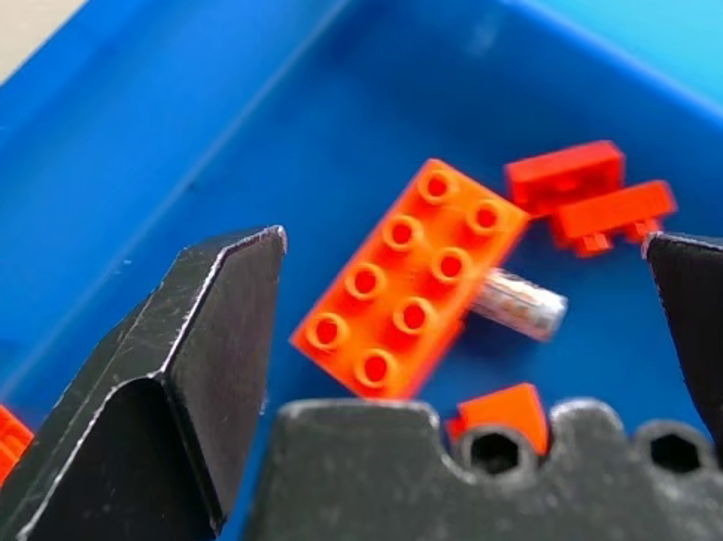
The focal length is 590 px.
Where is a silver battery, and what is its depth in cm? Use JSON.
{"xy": [521, 304], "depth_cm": 14.4}
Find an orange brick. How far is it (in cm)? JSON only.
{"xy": [410, 271], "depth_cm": 13.8}
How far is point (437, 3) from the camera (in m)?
0.191
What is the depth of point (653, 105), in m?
0.176
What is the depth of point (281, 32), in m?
0.169
